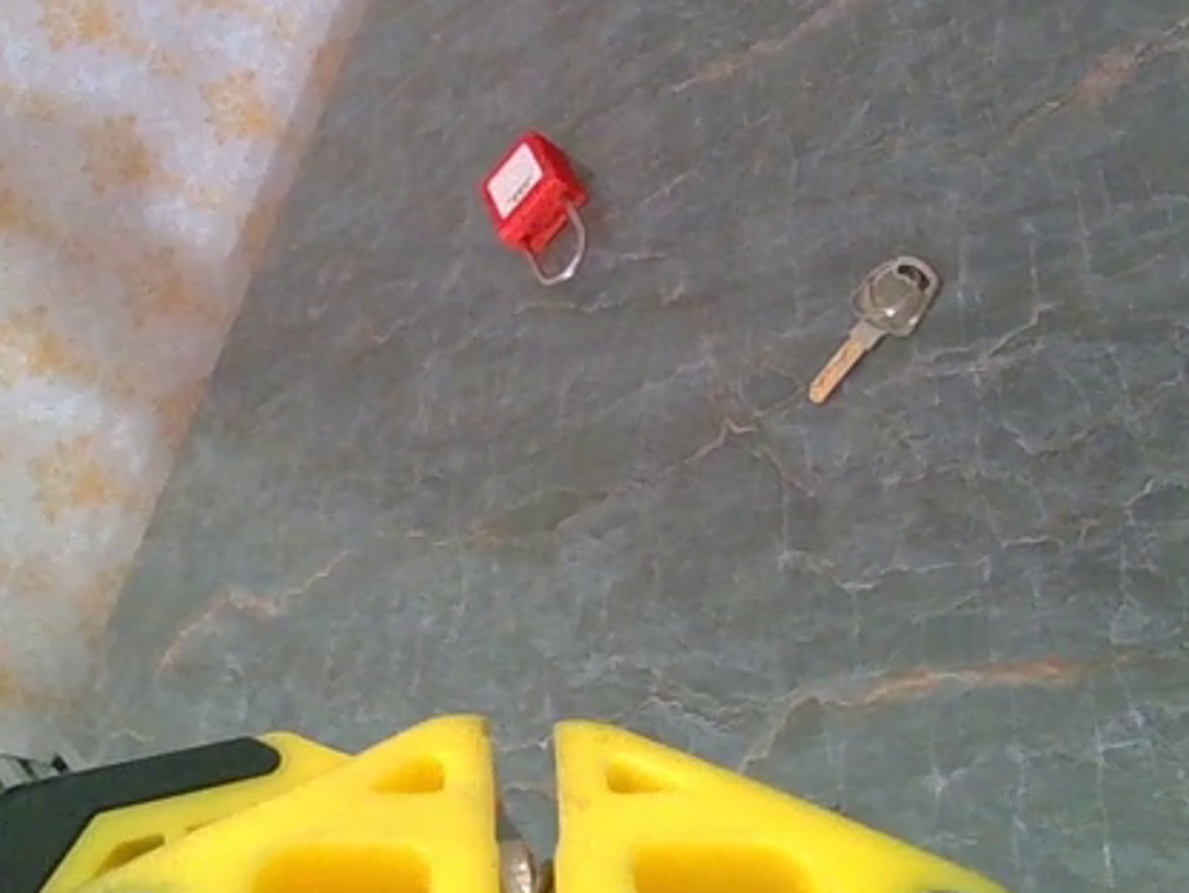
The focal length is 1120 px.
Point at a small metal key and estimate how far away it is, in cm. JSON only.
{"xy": [893, 300], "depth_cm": 33.7}
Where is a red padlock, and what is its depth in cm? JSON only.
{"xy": [531, 192], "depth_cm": 48.0}
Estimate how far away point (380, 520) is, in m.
0.501
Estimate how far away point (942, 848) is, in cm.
26.4
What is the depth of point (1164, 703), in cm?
24.2
